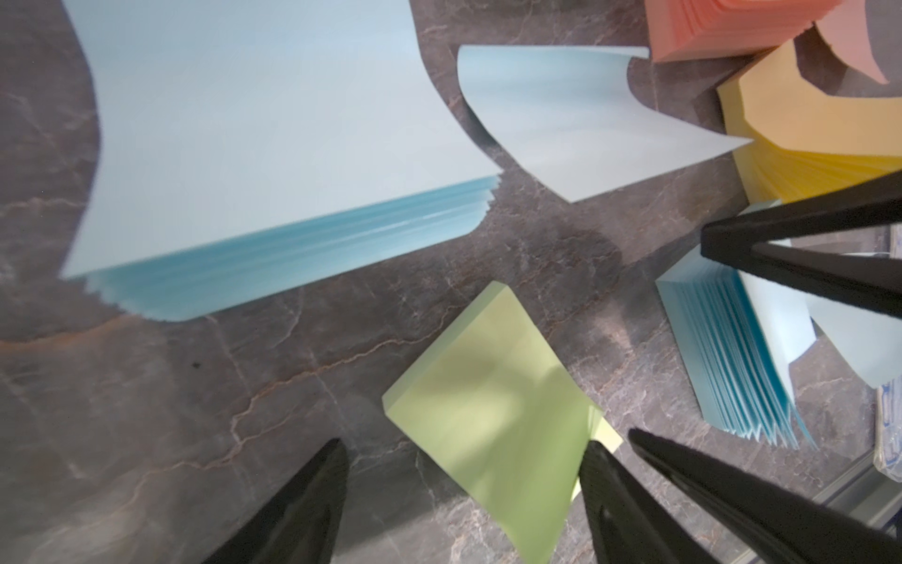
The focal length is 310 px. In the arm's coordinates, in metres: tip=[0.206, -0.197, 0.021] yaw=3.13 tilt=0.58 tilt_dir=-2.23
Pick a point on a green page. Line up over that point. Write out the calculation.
Green page: at (486, 402)
Going straight down, the gripper lands at: (453, 449)
Error right in the image ≈ 0.012 m
Error up in the image ≈ 0.012 m
Image right, in the arm's axes = (cos(yaw), sin(yaw)) = (cos(3.13), sin(3.13)) = (-1.000, 0.012)
Image up, in the arm's axes = (-sin(yaw), cos(yaw)) = (-0.012, -1.000)
Move = error right * image right + error up * image up = 0.012 * (-1.000, 0.012) + 0.012 * (-0.012, -1.000) = (-0.012, -0.012) m
New position = tip + move = (0.206, -0.197) + (-0.012, -0.012) = (0.194, -0.209) m
Length of the move = sqrt((-0.012)^2 + (-0.012)^2) = 0.017 m
Already lined up (within 0.02 m)? 0.017 < 0.02, so yes
